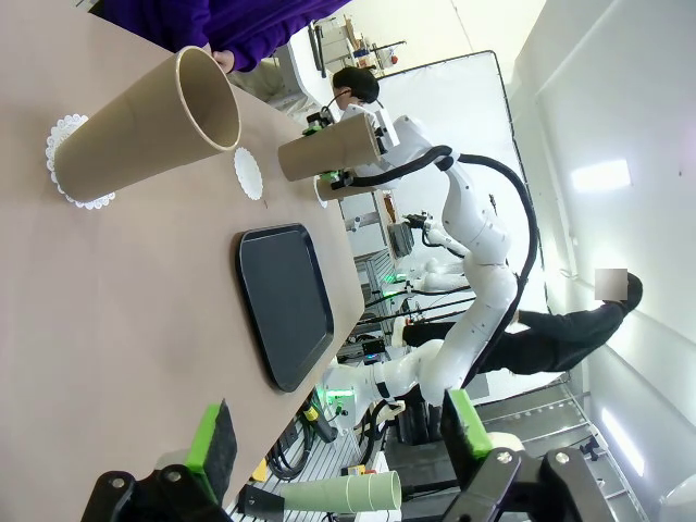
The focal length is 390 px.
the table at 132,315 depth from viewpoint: 33.5 cm
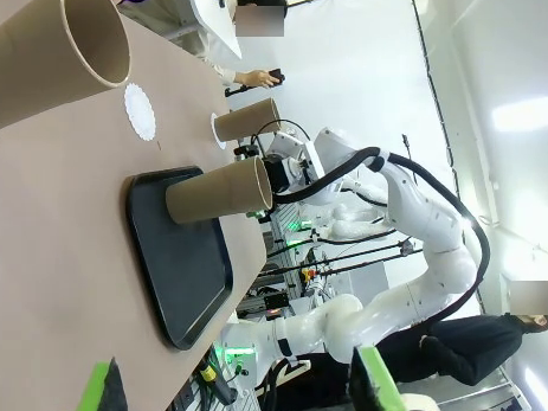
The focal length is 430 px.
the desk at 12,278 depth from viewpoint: 31.4 cm
